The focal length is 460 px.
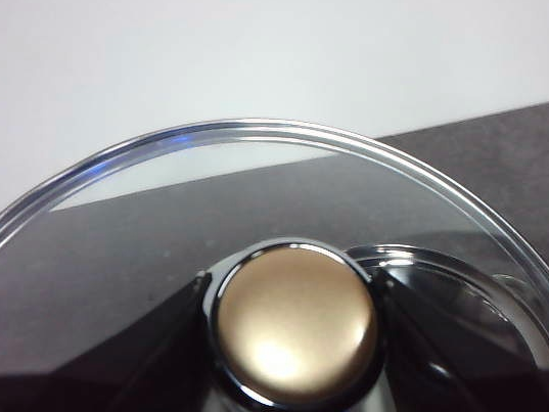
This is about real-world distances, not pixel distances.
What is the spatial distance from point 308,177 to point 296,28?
10.27 inches

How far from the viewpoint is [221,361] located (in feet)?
0.315

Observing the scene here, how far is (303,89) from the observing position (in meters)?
0.839

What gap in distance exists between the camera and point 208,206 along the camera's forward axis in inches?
31.93

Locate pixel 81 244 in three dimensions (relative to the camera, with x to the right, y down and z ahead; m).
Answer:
(-0.302, 0.060, 0.745)

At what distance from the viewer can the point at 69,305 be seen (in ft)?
2.092

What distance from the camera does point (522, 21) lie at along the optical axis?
883mm

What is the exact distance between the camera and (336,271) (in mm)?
108

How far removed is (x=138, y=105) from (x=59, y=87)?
0.117 metres

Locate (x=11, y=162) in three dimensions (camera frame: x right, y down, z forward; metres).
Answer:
(-0.426, -0.072, 0.773)

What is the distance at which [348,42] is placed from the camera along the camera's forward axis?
0.811m

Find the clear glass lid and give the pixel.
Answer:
(450,201)

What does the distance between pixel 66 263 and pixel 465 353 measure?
2.352 ft

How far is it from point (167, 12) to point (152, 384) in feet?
2.359

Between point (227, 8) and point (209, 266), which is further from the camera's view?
point (227, 8)

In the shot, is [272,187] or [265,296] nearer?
[265,296]

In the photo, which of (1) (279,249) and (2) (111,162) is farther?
(2) (111,162)

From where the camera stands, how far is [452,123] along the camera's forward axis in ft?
3.224
